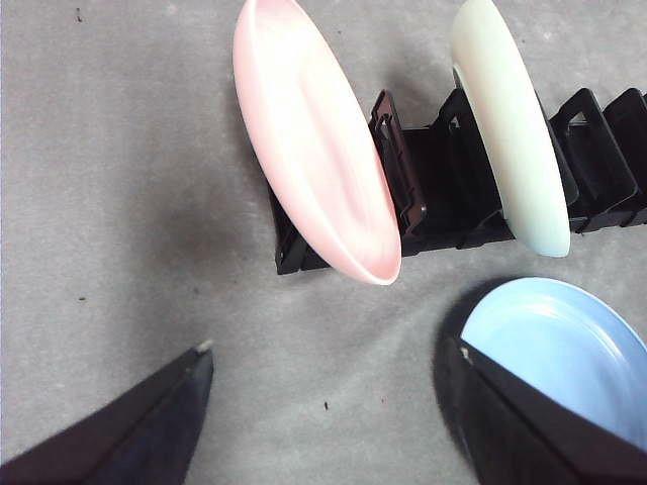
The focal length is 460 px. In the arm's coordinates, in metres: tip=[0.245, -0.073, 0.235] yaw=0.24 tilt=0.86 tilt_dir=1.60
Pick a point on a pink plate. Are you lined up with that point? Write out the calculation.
Pink plate: at (308, 131)
Going straight down, the gripper lands at: (259, 430)
Offset right in the image ≈ 0.015 m
Offset up in the image ≈ 0.193 m
Image right, in the arm's axes = (cos(yaw), sin(yaw)) = (cos(0.24), sin(0.24)) = (0.971, 0.238)
Image up, in the arm's axes = (-sin(yaw), cos(yaw)) = (-0.238, 0.971)
Move = offset right × image right + offset up × image up = 0.015 × (0.971, 0.238) + 0.193 × (-0.238, 0.971) = (-0.031, 0.191) m
New position = tip + move = (0.245, -0.073) + (-0.031, 0.191) = (0.214, 0.118) m
Distance to move = √((-0.031)² + 0.191²) = 0.193 m
Lined up (within 0.02 m)? 0.193 ≥ 0.02, so no
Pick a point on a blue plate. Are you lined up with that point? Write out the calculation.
Blue plate: at (560, 338)
Going straight down, the gripper lands at: (259, 430)
Offset right in the image ≈ 0.249 m
Offset up in the image ≈ 0.075 m
Image right, in the arm's axes = (cos(yaw), sin(yaw)) = (cos(0.24), sin(0.24)) = (0.971, 0.238)
Image up, in the arm's axes = (-sin(yaw), cos(yaw)) = (-0.238, 0.971)
Move = offset right × image right + offset up × image up = 0.249 × (0.971, 0.238) + 0.075 × (-0.238, 0.971) = (0.224, 0.132) m
New position = tip + move = (0.245, -0.073) + (0.224, 0.132) = (0.469, 0.059) m
Distance to move = √(0.224² + 0.132²) = 0.260 m
Lined up (within 0.02 m)? 0.260 ≥ 0.02, so no
